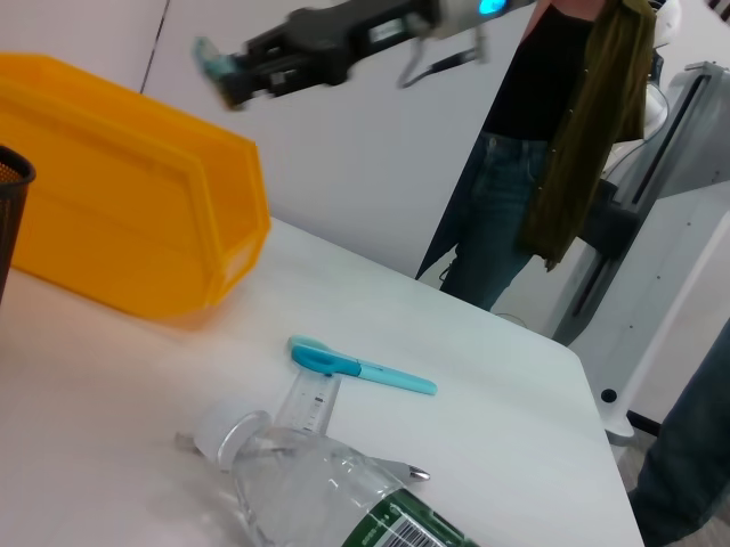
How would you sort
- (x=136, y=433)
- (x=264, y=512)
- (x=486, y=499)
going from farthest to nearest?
(x=486, y=499) > (x=136, y=433) > (x=264, y=512)

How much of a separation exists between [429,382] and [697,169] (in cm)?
163.3

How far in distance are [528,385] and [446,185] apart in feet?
1.00

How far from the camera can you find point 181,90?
85.9cm

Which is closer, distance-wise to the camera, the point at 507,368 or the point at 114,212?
the point at 114,212

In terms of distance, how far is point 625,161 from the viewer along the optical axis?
1979 mm

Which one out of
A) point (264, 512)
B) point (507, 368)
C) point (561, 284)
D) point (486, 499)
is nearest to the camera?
point (264, 512)

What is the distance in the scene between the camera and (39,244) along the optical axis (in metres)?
0.46

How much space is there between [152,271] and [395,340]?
25.2 cm

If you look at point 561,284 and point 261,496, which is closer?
point 261,496

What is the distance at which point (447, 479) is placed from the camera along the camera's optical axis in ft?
1.42

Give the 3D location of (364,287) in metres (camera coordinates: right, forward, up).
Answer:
(0.007, 0.722, -0.012)

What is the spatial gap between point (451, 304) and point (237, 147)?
34.6 centimetres

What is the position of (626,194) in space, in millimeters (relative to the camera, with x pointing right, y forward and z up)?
(761, 1980, 233)

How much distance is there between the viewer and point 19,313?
42.1 centimetres

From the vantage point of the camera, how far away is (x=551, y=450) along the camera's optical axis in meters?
0.53

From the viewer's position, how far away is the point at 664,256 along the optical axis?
6.364 feet

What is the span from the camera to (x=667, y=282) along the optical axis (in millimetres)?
1948

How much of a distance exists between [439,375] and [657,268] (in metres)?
1.57

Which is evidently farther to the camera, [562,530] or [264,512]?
[562,530]

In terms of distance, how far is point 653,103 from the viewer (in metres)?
1.78

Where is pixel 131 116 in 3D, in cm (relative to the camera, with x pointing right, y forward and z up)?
(-17.8, 55.2, 12.6)

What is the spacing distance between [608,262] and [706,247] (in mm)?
252
